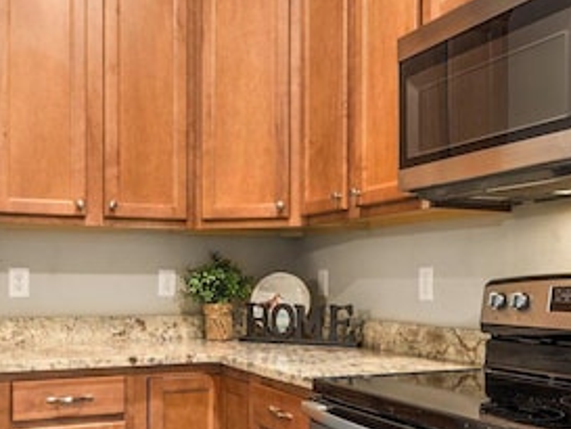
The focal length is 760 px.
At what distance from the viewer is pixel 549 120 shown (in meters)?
1.65

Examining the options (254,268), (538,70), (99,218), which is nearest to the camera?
(538,70)

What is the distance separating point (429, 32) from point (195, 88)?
1.21 m

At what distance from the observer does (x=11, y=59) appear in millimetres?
2744

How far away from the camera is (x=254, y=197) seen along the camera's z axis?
115 inches

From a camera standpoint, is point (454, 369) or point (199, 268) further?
point (199, 268)

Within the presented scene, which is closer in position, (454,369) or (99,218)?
(454,369)

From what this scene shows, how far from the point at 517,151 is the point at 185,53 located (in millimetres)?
1666

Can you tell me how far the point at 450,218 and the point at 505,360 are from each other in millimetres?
619

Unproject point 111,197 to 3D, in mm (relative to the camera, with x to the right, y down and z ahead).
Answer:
(-649, -58, 2868)

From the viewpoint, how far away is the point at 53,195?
9.10ft

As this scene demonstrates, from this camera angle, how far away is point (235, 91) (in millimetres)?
2986

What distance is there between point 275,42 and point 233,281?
97 centimetres

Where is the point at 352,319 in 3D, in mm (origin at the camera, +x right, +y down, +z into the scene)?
(259, 409, 2941)

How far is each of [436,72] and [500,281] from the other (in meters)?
0.59

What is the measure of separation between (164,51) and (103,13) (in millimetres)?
256

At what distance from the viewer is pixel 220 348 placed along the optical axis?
2.81m

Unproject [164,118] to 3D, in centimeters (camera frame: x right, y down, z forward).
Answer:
(-47, -36, 298)

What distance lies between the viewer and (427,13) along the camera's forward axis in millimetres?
2202

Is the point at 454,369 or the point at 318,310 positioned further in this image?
the point at 318,310

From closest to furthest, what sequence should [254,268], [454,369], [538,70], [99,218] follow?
1. [538,70]
2. [454,369]
3. [99,218]
4. [254,268]

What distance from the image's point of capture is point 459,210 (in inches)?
89.3

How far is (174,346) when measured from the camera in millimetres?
2883
